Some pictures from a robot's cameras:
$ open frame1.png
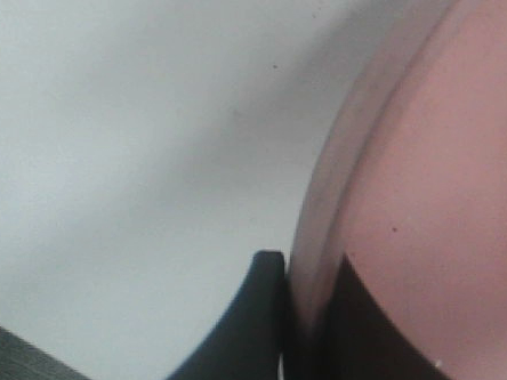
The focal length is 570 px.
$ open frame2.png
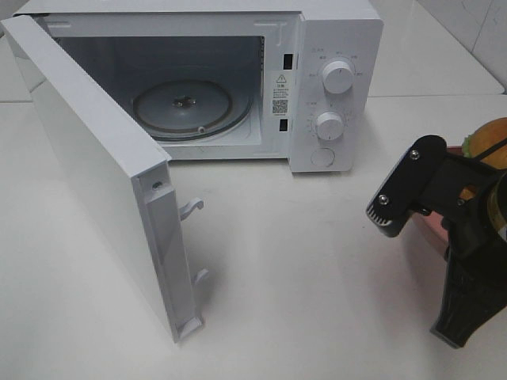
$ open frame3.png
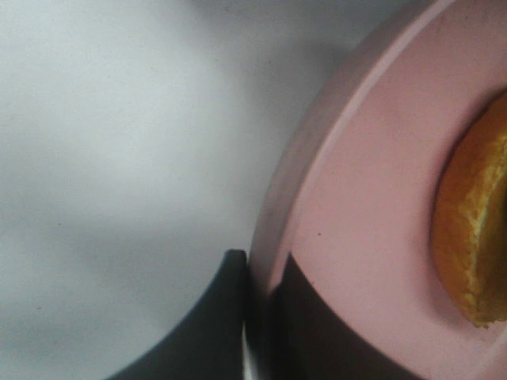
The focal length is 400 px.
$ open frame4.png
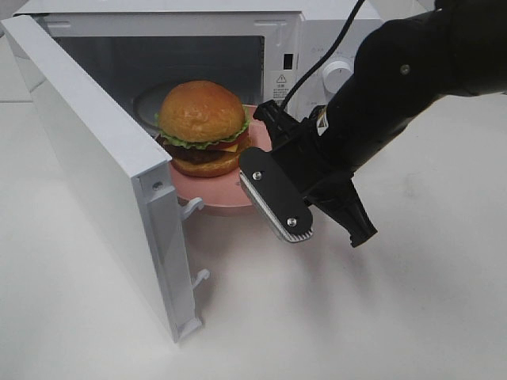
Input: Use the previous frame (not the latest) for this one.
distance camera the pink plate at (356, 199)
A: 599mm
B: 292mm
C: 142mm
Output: C
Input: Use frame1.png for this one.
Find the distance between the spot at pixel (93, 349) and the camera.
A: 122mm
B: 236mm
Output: B
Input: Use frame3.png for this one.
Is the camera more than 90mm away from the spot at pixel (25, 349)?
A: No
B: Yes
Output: B
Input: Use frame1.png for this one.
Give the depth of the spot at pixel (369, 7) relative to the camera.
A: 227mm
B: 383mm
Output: A
